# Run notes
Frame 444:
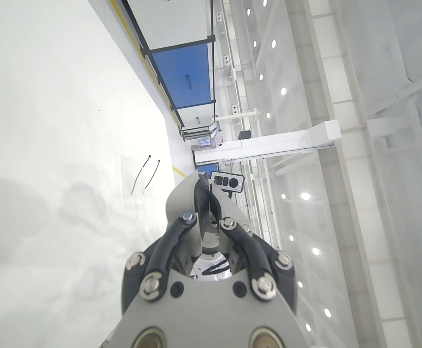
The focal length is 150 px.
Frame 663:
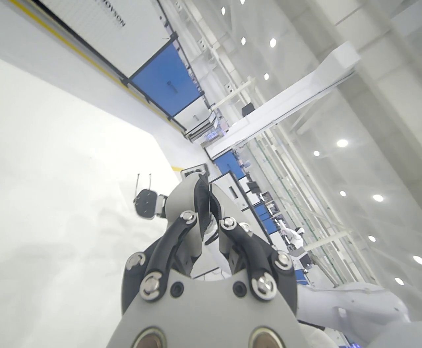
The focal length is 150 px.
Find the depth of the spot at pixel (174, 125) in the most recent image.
The range from the camera to the spot at pixel (174, 125) in the most recent image is 8.6 feet.
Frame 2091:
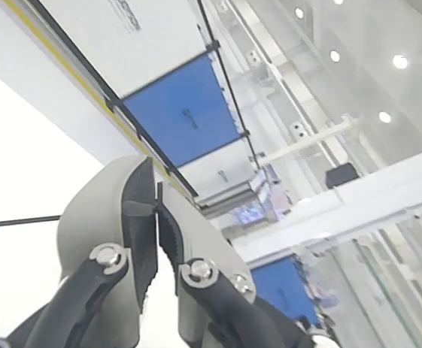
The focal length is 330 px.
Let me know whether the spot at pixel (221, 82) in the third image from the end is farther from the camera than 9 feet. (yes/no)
yes
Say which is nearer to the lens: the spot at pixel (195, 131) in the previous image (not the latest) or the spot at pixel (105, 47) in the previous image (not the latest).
Depth-wise, of the spot at pixel (195, 131) in the previous image (not the latest) and the spot at pixel (105, 47) in the previous image (not the latest), the nearer is the spot at pixel (105, 47) in the previous image (not the latest).
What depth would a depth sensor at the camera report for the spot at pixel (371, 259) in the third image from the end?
Seen from the camera, the spot at pixel (371, 259) in the third image from the end lies at a depth of 7.1 feet.
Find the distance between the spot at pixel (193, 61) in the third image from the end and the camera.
The distance between the lens and the spot at pixel (193, 61) in the third image from the end is 5.4 feet.
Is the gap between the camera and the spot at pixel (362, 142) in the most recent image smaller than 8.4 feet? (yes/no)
no
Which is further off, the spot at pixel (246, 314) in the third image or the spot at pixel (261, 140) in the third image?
Of the spot at pixel (246, 314) in the third image and the spot at pixel (261, 140) in the third image, the camera is farther from the spot at pixel (261, 140) in the third image.
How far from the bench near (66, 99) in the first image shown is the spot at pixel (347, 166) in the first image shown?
A straight line from the spot at pixel (347, 166) in the first image shown to the bench near (66, 99) in the first image shown would be 10.7 feet long.
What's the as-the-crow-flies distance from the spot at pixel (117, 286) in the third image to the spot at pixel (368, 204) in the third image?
Measured in 3D, the distance from the spot at pixel (117, 286) in the third image to the spot at pixel (368, 204) in the third image is 10.4 feet.
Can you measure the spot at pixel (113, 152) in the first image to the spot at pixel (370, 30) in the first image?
Taking depth into account, the spot at pixel (113, 152) in the first image and the spot at pixel (370, 30) in the first image are 12.5 feet apart.
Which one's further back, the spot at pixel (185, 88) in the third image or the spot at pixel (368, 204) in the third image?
Comparing how far the spot at pixel (185, 88) in the third image and the spot at pixel (368, 204) in the third image are from the camera, the farther is the spot at pixel (368, 204) in the third image.
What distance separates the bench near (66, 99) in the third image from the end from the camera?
The bench near (66, 99) in the third image from the end is at a depth of 0.6 feet.
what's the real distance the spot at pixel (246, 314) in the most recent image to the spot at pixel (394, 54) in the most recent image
The spot at pixel (246, 314) in the most recent image and the spot at pixel (394, 54) in the most recent image sit about 14.4 feet from each other.
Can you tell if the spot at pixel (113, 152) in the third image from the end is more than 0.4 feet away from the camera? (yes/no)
yes
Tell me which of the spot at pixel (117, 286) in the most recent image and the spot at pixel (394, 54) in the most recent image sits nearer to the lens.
Between the spot at pixel (117, 286) in the most recent image and the spot at pixel (394, 54) in the most recent image, the one that comes first in depth is the spot at pixel (117, 286) in the most recent image.
